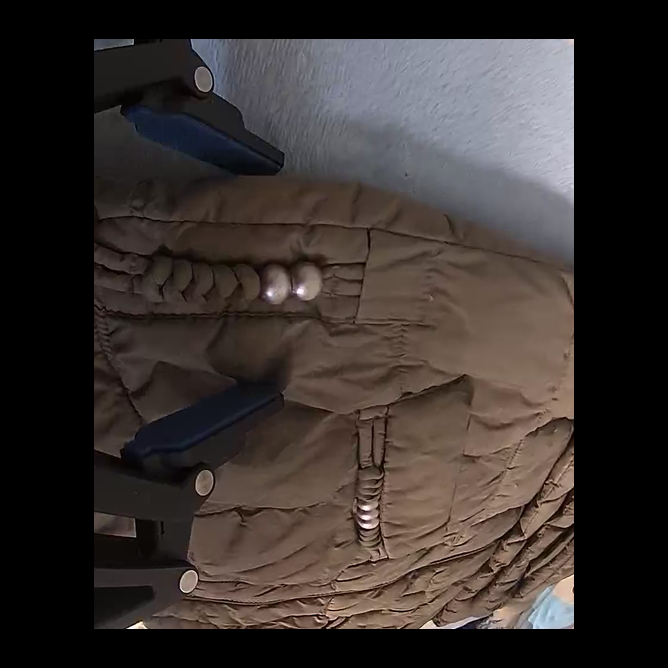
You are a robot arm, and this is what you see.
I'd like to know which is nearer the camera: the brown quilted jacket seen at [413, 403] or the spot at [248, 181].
The spot at [248, 181], by the look of it.
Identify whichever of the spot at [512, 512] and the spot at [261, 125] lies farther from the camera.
My answer is the spot at [512, 512].
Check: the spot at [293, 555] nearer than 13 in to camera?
yep
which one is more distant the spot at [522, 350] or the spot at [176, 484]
It's the spot at [522, 350].
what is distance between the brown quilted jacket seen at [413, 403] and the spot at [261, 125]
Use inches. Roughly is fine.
It comes to 5 in.
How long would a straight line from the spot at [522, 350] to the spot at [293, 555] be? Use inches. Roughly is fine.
Straight line: 6 in.
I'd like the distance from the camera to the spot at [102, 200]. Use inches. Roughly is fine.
Looks like 3 in.
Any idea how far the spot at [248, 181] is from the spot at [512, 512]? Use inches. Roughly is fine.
About 12 in, straight-line.
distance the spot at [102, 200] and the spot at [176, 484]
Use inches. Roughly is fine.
approx 3 in
